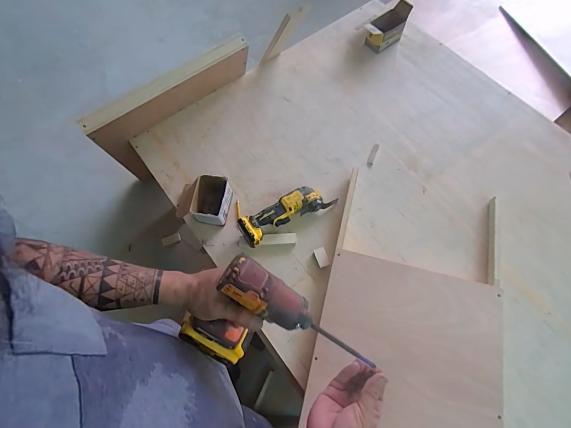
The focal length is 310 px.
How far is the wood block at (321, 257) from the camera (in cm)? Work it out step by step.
Endpoints: (317, 248), (325, 267)
Actual span ≈ 6.1 cm
Apparent span = √((325 - 317)² + (267 - 248)²) = 21 px
Depth = focal length × actual span / apparent span = 310 × 6.1 / 21 = 90.0 cm
